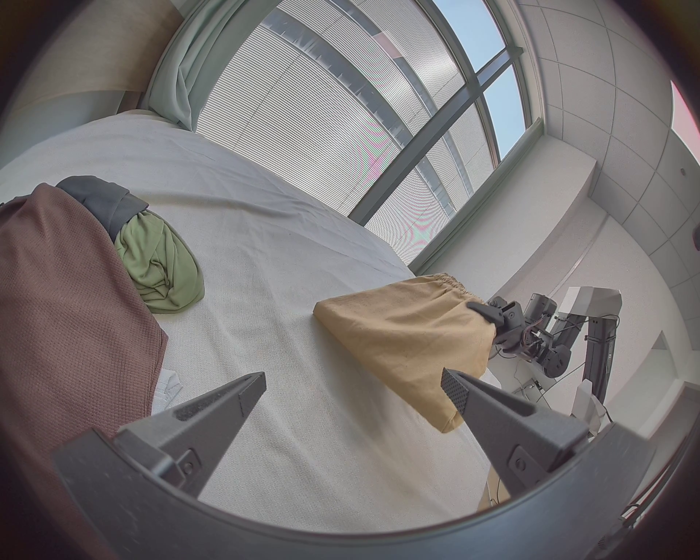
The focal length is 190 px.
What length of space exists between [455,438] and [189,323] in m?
0.509

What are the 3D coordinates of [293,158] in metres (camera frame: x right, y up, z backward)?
(-0.342, 0.741, -1.006)

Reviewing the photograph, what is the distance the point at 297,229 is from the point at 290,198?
282 millimetres

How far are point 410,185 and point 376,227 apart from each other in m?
0.470

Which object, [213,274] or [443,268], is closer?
[213,274]

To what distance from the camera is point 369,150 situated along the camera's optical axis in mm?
1178

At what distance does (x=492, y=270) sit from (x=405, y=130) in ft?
5.227

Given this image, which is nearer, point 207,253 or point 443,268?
point 207,253

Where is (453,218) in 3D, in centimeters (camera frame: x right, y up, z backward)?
(115.7, 69.3, -189.4)

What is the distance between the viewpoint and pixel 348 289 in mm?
480

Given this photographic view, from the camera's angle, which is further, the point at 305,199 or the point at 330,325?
the point at 305,199

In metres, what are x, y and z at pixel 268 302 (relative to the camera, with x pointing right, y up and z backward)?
(-0.123, -0.033, -0.273)

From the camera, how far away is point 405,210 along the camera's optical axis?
5.291ft

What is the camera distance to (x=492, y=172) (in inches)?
65.29

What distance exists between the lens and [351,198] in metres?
1.407

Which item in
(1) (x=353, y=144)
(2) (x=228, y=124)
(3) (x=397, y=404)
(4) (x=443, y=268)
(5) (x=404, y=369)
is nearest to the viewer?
(5) (x=404, y=369)

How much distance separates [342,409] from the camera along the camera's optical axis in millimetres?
218

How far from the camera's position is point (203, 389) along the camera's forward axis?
0.133m

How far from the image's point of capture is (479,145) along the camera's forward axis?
142.0cm

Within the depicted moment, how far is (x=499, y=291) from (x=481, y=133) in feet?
5.416

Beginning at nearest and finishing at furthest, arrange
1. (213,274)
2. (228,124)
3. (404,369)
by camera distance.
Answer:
(404,369)
(213,274)
(228,124)

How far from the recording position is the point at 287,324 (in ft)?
0.873

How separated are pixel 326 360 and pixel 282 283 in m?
0.154
